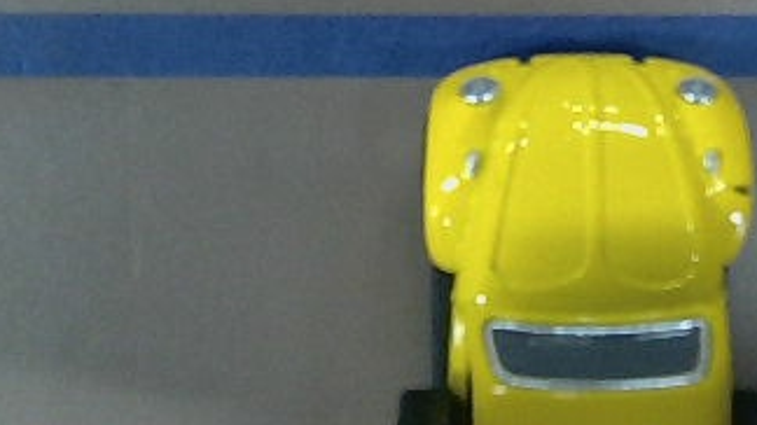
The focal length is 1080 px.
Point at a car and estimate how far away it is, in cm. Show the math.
Location: (582, 267)
Edges: (447, 333), (730, 333)
Size in the image = 730 - 447 = 283 px
Physical size ≈ 3.8 cm
Depth = focal length × physical size / size in the image = 1080 × 3.8 / 283 = 14.5 cm
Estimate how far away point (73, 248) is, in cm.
17.6
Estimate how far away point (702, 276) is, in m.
0.14
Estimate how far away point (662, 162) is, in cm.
14.5
